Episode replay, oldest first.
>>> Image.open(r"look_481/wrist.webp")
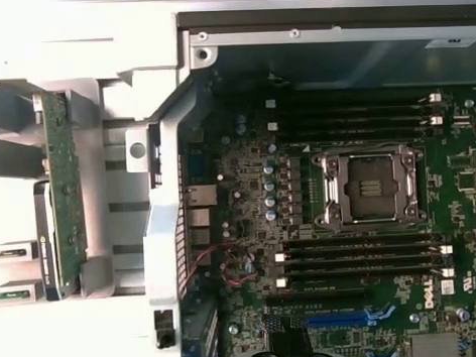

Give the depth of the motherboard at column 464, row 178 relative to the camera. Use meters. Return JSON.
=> {"value_m": 0.353}
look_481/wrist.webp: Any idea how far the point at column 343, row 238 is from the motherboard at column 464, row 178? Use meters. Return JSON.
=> {"value_m": 0.126}
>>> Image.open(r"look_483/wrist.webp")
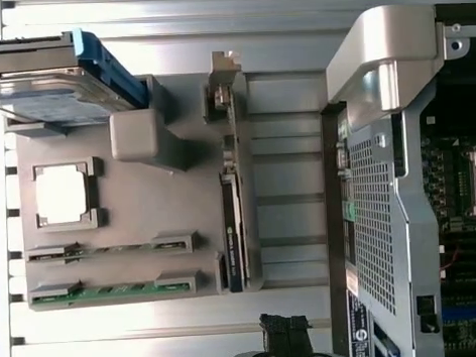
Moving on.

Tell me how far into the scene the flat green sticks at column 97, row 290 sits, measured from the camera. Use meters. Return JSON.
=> {"value_m": 0.363}
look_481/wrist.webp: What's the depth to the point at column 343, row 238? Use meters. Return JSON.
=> {"value_m": 0.354}
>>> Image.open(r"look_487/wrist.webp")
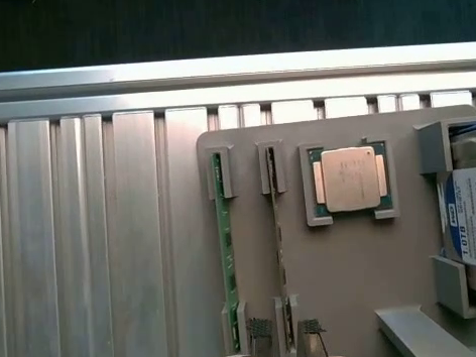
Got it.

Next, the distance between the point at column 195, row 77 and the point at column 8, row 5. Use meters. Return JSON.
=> {"value_m": 1.199}
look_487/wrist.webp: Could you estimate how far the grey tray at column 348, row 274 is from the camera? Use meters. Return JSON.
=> {"value_m": 0.280}
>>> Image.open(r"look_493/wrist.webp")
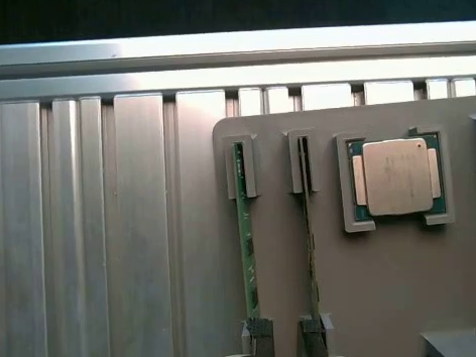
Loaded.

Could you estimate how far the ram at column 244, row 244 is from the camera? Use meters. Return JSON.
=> {"value_m": 0.218}
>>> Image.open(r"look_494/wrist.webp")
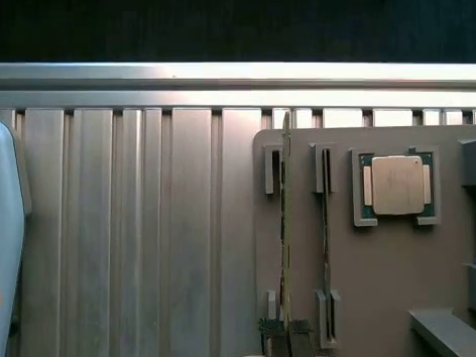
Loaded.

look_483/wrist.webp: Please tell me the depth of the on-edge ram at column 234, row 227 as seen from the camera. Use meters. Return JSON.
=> {"value_m": 0.298}
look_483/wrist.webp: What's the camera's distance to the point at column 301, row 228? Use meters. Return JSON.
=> {"value_m": 0.376}
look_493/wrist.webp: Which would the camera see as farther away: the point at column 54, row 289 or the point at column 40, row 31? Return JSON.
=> {"value": "point at column 40, row 31"}
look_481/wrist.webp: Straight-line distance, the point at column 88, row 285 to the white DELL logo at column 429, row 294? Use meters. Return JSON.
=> {"value_m": 0.303}
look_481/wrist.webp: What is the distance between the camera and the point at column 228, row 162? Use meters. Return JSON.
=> {"value_m": 0.363}
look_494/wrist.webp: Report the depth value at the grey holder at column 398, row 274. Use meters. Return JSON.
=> {"value_m": 0.294}
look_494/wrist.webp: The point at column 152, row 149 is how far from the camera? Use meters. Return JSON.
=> {"value_m": 0.322}
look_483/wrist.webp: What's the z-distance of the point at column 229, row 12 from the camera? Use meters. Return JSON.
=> {"value_m": 0.389}
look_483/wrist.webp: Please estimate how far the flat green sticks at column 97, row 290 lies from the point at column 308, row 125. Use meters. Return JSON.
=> {"value_m": 0.246}
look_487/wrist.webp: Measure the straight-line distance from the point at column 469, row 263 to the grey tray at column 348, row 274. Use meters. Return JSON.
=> {"value_m": 0.080}
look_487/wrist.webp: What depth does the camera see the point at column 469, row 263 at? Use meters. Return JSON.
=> {"value_m": 0.235}
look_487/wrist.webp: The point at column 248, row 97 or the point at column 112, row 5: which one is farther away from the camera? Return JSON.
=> {"value": "point at column 112, row 5"}
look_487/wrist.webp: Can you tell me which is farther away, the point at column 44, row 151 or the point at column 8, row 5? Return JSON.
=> {"value": "point at column 8, row 5"}
